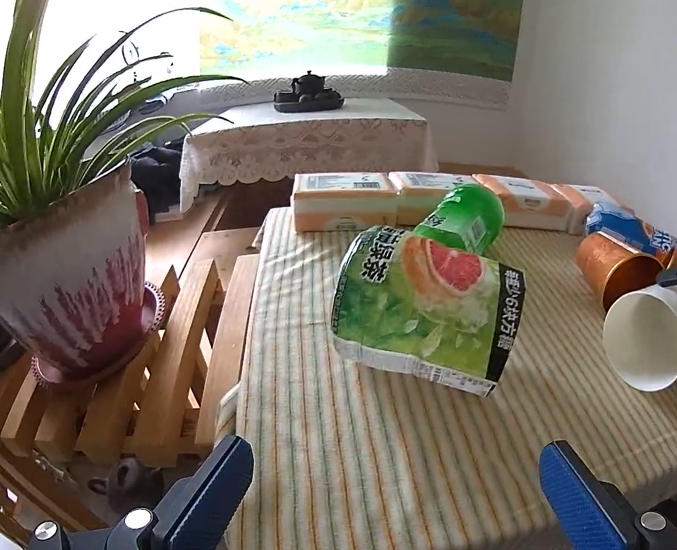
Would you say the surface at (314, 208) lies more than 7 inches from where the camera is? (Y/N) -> Y
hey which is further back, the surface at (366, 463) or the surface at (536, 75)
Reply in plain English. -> Probably the surface at (536, 75).
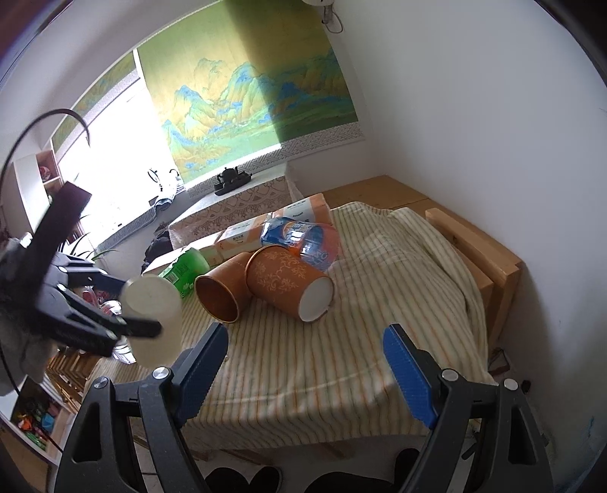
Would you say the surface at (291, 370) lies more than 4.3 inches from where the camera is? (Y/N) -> Y
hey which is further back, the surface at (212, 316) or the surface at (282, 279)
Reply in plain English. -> Probably the surface at (212, 316).
